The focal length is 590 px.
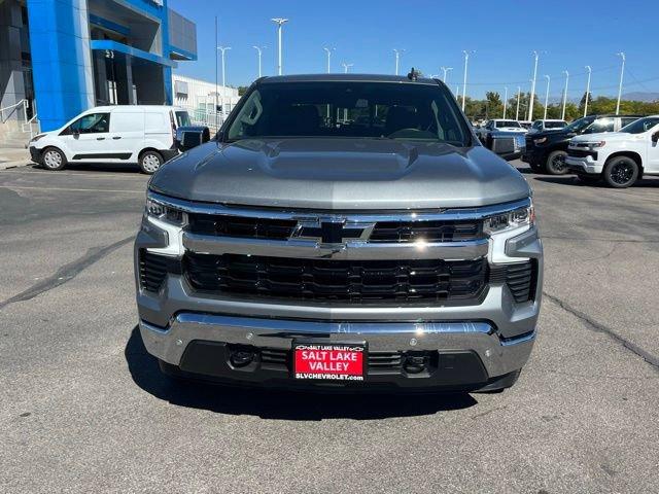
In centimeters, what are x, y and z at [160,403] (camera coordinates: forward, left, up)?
(344, 98, -91)

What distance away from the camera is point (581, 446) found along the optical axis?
307 cm

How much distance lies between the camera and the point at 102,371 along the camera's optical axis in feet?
12.7

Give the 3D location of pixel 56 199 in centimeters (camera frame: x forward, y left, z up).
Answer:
(1152, 532, 93)

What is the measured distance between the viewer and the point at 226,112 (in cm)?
5191

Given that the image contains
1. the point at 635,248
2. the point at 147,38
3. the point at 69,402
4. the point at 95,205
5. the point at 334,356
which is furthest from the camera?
the point at 147,38

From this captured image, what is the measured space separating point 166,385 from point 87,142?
14363mm

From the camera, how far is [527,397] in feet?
11.8

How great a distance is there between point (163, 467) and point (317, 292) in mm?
1120

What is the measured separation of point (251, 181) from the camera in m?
2.81

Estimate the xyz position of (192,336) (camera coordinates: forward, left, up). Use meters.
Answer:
(2.85, 0.66, -0.43)

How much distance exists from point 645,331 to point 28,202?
10.5m

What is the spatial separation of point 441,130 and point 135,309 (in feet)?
9.67

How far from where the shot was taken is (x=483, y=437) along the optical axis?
3133mm

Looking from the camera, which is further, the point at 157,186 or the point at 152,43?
the point at 152,43

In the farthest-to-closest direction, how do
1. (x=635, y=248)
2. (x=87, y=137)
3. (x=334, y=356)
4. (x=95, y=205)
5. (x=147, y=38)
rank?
(x=147, y=38)
(x=87, y=137)
(x=95, y=205)
(x=635, y=248)
(x=334, y=356)

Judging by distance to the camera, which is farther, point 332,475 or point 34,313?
point 34,313

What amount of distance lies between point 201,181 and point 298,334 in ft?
2.86

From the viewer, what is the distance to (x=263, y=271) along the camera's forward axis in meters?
2.80

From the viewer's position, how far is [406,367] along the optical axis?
111 inches

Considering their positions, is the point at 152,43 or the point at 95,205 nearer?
the point at 95,205

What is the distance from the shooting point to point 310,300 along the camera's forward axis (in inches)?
110

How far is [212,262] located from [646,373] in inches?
119
